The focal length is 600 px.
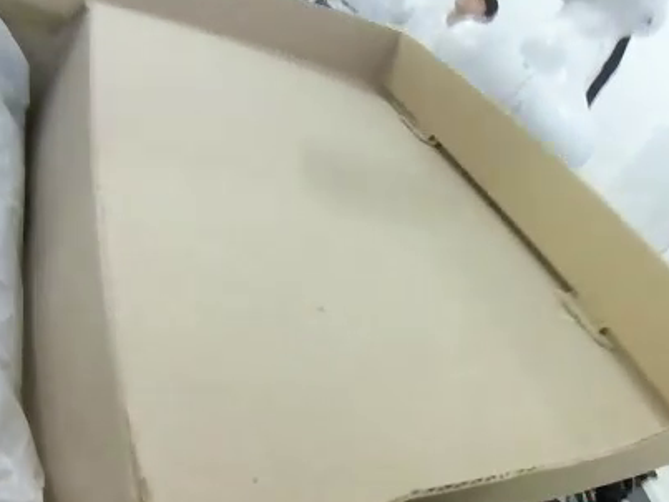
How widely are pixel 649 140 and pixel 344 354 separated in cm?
254.0

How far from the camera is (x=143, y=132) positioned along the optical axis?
0.734ft

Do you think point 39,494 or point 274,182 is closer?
point 39,494

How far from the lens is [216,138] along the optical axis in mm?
248

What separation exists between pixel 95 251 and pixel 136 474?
0.075 meters

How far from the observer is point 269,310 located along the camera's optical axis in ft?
0.600

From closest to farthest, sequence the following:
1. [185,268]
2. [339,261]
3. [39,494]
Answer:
1. [39,494]
2. [185,268]
3. [339,261]

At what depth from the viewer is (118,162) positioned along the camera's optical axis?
202 mm

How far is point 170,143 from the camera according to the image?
227 mm

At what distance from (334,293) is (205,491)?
9.6 cm

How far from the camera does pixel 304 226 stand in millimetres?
229

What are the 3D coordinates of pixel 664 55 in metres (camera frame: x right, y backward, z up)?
(1.438, -2.295, 0.905)

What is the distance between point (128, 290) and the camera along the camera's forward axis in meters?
0.159

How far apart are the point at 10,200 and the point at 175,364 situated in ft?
0.383

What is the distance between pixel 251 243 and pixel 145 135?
6.4cm

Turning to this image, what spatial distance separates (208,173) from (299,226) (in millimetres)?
40

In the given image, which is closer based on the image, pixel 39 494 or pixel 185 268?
pixel 39 494

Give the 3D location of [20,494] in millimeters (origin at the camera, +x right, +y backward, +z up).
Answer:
(-79, -126, -58)

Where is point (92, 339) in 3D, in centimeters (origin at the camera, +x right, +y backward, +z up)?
(-6.5, -15.0, -2.2)

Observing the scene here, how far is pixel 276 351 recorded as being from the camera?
16.9cm

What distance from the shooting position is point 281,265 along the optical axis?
202 mm

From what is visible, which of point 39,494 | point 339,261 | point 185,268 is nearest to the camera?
point 39,494
